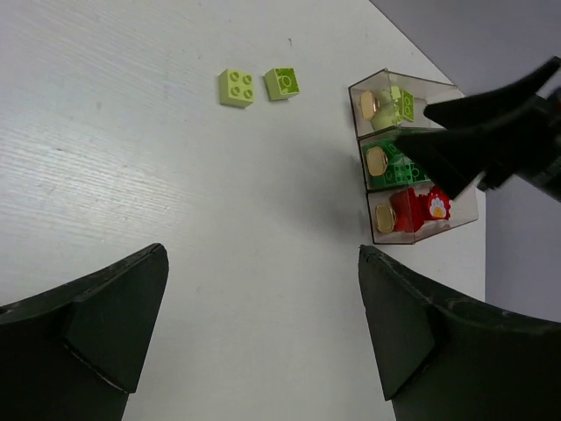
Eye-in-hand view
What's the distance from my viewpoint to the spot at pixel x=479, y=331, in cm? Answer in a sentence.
Seen from the camera, the spot at pixel x=479, y=331 lies at a depth of 6.1 cm.

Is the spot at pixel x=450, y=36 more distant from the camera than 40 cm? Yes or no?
yes

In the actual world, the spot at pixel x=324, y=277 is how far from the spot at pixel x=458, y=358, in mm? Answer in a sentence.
Measured point to point, the spot at pixel x=324, y=277 and the spot at pixel x=458, y=358 are 380 mm apart.

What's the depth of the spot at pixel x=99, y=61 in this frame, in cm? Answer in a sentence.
The distance between the lens and the spot at pixel x=99, y=61 is 30.1 cm.

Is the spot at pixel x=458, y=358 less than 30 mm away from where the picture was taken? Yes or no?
no

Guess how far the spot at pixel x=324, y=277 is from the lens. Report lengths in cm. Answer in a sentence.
Along the camera's viewing axis, the spot at pixel x=324, y=277 is 44.2 cm out.

